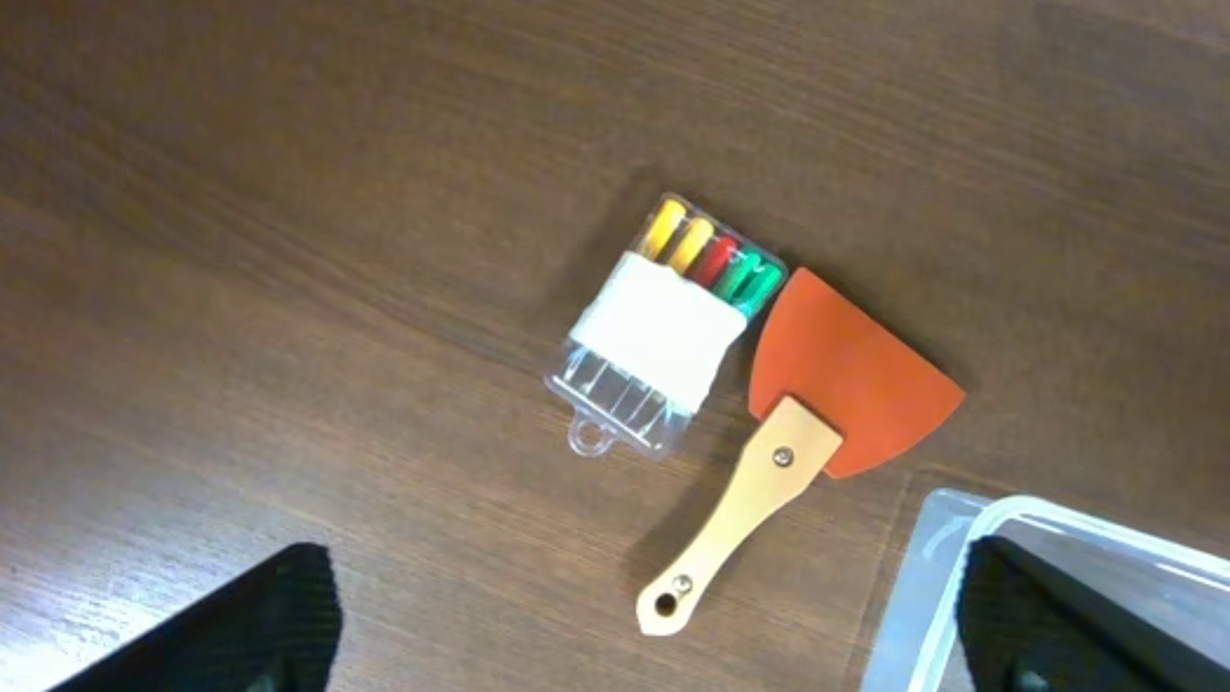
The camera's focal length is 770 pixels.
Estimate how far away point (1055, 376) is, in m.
0.37
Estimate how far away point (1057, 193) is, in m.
0.38
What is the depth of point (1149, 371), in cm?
36.7
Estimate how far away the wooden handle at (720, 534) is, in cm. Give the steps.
Physical span ≈ 13.0 cm
Opposite edges: (643, 632), (816, 415)
Span in the image = √((816 - 643)² + (632 - 415)²) = 278 px
Distance = focal length × physical span / span in the image = 770 × 13.0 / 278 = 36.0 cm
